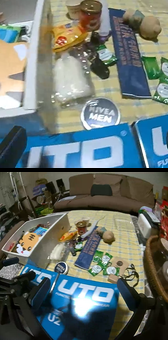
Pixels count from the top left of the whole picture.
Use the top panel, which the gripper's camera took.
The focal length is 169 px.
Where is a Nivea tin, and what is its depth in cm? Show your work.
Pixel: (100, 113)
Edge pixels: (80, 115), (119, 109)
Size in pixels = sqrt((119 - 80)^2 + (115 - 109)^2) = 39 px
Actual size ≈ 5.7 cm
Distance from the camera = focal length * actual size / size in pixels = 169 * 5.7 / 39 = 24.7 cm
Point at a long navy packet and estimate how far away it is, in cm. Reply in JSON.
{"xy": [128, 55], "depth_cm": 32.6}
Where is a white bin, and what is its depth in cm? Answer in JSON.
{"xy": [35, 49], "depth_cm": 18.5}
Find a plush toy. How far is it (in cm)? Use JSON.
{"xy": [144, 23], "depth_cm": 35.4}
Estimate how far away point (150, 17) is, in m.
0.356
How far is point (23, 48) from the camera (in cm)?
20.0
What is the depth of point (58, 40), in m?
0.303
